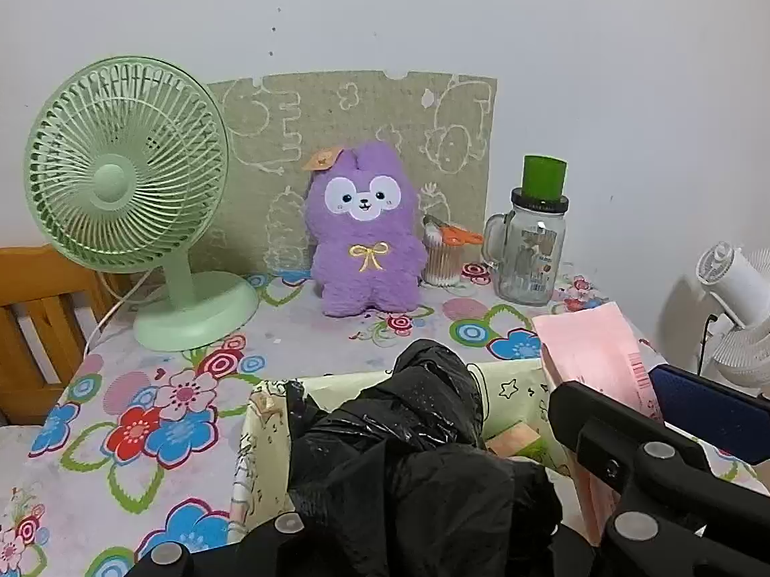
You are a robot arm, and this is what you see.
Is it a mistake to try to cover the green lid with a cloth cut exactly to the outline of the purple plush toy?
No

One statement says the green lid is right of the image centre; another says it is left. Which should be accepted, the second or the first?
The first

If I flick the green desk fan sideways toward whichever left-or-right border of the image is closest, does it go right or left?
Left

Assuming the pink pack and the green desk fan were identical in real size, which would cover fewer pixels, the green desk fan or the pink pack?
The green desk fan

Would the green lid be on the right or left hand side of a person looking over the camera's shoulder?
Right

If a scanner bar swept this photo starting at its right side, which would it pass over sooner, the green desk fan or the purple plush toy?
The purple plush toy

